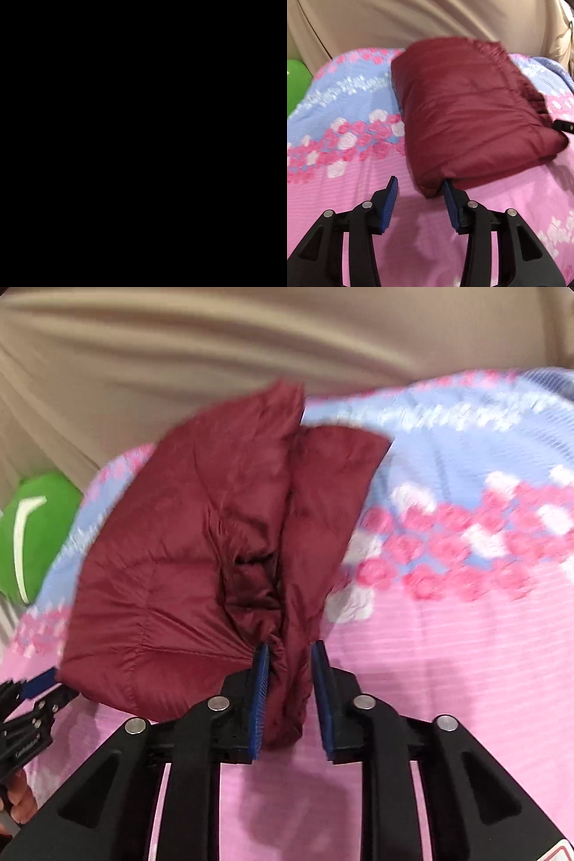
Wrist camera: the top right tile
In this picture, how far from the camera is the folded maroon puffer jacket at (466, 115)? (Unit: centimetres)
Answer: Maybe 13.6 centimetres.
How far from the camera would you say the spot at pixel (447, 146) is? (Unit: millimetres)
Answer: The spot at pixel (447, 146) sits about 123 millimetres away.
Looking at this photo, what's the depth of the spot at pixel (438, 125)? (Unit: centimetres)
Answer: It's roughly 13.3 centimetres from the lens.
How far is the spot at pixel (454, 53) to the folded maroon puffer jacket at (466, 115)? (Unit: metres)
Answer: Around 0.144 metres.
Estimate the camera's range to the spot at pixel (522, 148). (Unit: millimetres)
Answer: It's about 125 millimetres away.
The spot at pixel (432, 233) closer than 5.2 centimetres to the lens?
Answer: Nope.
